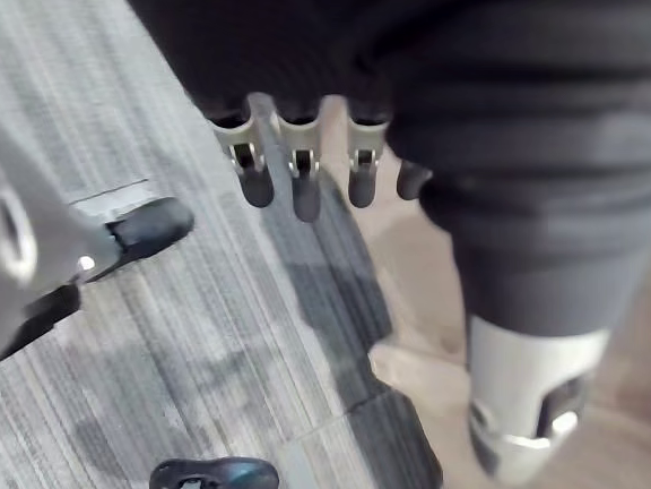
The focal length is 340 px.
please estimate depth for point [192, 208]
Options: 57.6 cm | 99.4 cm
57.6 cm
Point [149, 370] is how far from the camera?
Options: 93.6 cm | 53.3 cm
53.3 cm
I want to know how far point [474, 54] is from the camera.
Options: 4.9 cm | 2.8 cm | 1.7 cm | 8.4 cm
4.9 cm
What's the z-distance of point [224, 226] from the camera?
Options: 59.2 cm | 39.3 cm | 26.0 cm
59.2 cm
